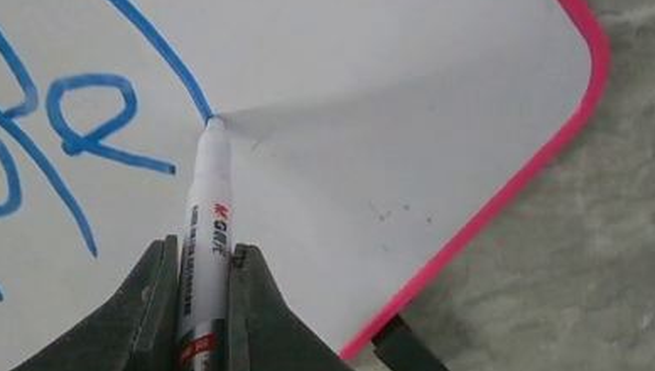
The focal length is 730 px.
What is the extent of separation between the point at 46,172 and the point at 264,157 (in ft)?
0.184

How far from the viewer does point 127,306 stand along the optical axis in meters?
0.101

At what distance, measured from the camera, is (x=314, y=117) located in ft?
0.633

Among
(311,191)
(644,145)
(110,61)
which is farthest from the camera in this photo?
(644,145)

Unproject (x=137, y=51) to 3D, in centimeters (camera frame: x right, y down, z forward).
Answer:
(-4.3, -3.1, 16.2)

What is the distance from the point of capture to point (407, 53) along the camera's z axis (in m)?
0.193

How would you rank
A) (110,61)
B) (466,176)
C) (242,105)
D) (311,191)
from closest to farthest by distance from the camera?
(110,61) → (242,105) → (311,191) → (466,176)

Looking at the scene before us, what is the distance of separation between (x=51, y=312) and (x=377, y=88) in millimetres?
107

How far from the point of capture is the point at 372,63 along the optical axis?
191mm

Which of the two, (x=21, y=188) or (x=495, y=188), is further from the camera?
(x=495, y=188)

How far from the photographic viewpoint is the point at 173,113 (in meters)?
0.175

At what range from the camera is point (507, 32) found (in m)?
0.203

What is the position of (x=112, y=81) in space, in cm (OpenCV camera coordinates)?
(-5.0, -2.4, 16.4)

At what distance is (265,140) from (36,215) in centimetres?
6.1

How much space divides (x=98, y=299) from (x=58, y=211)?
3.3cm

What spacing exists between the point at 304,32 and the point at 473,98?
0.059 metres

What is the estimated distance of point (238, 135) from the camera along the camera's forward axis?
0.614 ft

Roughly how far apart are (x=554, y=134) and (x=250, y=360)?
17.3 cm

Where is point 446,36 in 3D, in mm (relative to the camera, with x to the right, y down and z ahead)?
(30, -39, 196)

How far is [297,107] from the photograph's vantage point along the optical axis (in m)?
0.189

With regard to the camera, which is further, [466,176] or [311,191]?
[466,176]

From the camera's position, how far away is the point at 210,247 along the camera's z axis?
0.126m

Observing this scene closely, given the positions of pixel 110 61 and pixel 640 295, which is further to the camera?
pixel 640 295
